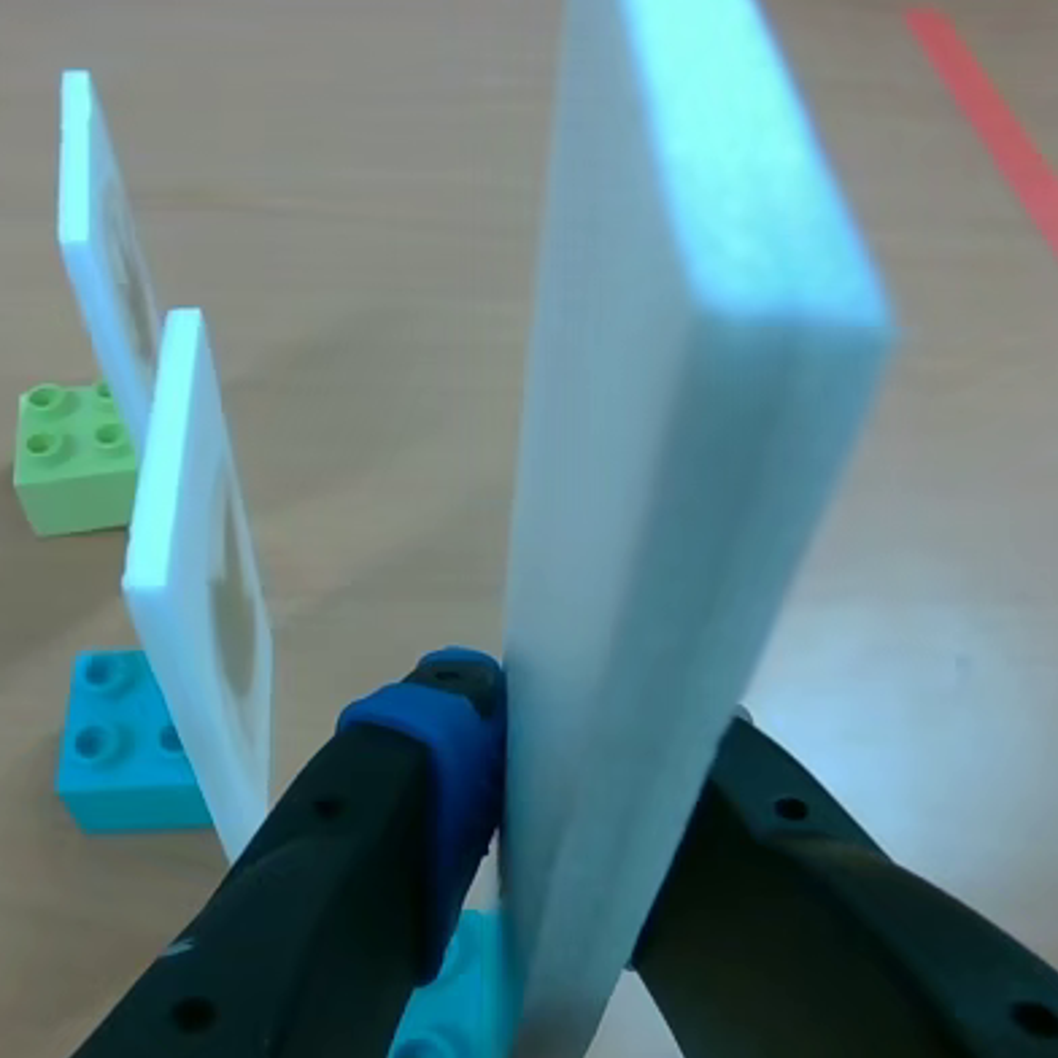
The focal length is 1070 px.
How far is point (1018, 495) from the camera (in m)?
0.273
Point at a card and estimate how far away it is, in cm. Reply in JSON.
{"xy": [681, 497], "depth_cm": 5.2}
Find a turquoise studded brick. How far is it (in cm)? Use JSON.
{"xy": [452, 1048], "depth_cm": 15.4}
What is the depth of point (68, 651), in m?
0.234
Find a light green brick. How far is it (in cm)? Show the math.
Location: (74, 460)
Endpoints: (74, 387), (74, 533)
Size in the image = 533 - 387 = 146 px
Actual size: about 3.4 cm
Depth = focal length * actual size / size in the image = 1070 * 3.4 / 146 = 24.9 cm
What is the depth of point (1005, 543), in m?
0.263
